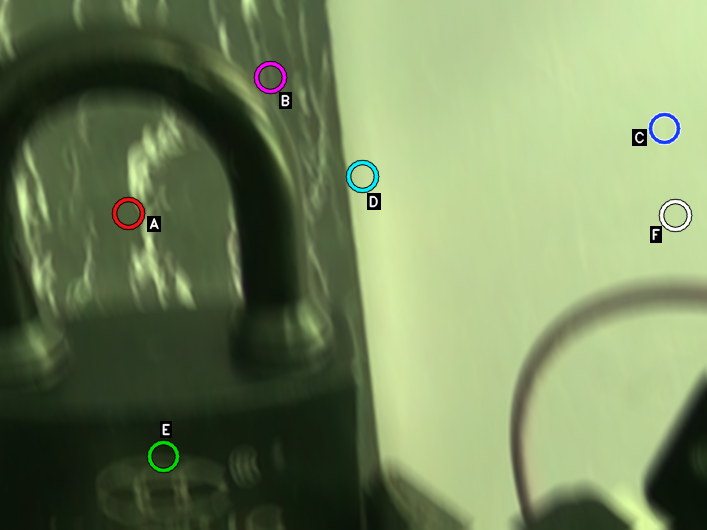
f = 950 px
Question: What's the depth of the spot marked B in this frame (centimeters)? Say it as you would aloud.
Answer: Sixty-six centimetres.

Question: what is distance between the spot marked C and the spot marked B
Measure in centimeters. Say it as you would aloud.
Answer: Twenty-six centimetres.

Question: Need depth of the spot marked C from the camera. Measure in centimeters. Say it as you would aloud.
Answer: Sixty-six centimetres.

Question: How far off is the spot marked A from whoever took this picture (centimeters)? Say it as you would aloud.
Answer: Fifty-one centimetres.

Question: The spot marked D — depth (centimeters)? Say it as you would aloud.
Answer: Seventy-five centimetres.

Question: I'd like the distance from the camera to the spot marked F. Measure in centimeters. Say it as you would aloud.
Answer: Sixty-five centimetres.

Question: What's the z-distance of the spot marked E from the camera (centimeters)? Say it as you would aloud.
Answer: Eleven centimetres.

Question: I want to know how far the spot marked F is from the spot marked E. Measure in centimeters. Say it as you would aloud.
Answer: Fifty-nine centimetres.

